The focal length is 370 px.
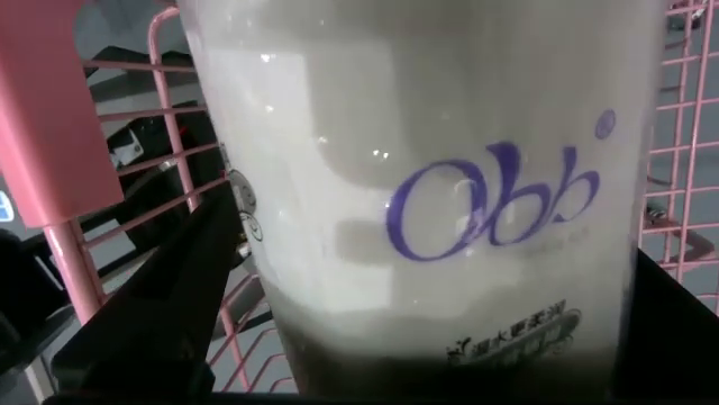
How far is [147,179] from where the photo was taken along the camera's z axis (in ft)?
2.143

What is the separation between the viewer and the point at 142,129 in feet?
2.179

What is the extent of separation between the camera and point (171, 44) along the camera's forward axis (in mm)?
805

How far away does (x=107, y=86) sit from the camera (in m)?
0.632

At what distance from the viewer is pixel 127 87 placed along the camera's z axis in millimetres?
621
